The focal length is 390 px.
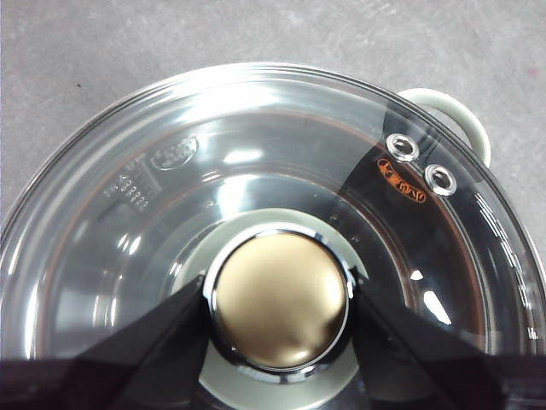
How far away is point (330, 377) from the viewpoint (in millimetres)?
116

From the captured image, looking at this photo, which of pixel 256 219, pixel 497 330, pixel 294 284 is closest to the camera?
pixel 294 284

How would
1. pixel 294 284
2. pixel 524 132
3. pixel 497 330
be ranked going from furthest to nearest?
pixel 524 132 → pixel 497 330 → pixel 294 284

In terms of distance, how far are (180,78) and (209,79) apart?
1.5 cm

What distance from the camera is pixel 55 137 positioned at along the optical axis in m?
0.335

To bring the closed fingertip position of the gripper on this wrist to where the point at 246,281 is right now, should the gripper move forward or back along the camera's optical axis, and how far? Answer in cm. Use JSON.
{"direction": "back", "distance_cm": 2.6}

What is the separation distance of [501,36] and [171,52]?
0.336 meters

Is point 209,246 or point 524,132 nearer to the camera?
point 209,246

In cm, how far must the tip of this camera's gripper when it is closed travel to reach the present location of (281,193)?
9.6

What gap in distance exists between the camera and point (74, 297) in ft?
0.624

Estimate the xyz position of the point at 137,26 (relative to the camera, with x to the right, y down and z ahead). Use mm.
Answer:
(-136, -173, 375)

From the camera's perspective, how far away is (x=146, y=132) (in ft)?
0.645

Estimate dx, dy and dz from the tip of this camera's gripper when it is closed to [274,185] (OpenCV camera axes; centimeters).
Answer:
(-0.3, -3.8, 9.1)

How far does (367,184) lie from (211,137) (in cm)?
9.1

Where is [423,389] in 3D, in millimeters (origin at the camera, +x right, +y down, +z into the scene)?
(28, 35, 75)

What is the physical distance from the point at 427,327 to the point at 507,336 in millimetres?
121

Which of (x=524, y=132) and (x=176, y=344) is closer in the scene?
(x=176, y=344)

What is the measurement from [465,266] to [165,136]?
16.8 cm

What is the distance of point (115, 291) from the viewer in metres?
0.206

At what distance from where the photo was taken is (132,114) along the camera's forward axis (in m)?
0.193

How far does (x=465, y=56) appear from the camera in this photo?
0.393 m

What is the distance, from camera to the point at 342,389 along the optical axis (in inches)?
5.07

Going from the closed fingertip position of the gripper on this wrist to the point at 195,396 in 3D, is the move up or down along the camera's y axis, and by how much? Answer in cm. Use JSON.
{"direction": "down", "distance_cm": 2.7}

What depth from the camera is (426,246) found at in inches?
8.31

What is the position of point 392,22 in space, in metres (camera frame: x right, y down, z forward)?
(0.116, -0.188, 0.399)

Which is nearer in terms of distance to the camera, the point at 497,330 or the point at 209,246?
the point at 209,246
